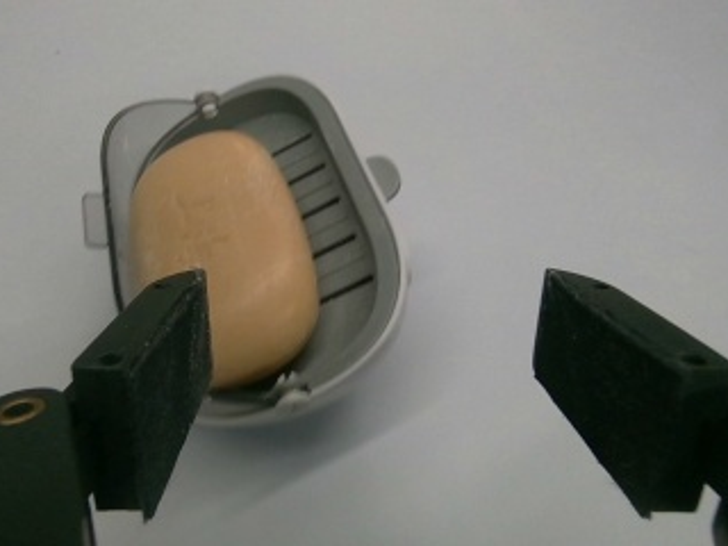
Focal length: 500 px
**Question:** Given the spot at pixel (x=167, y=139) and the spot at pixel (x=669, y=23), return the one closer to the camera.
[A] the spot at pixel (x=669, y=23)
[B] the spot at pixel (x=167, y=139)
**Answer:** B

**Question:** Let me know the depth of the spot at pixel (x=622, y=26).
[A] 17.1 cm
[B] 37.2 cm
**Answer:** B

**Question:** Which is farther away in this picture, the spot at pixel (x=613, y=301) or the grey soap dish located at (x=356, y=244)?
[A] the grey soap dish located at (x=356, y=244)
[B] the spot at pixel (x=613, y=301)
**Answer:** A

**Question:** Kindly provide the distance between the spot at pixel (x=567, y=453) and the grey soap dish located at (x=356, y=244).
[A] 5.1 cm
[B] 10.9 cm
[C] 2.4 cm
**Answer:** B

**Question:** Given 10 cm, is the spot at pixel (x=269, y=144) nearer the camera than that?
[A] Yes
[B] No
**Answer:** B

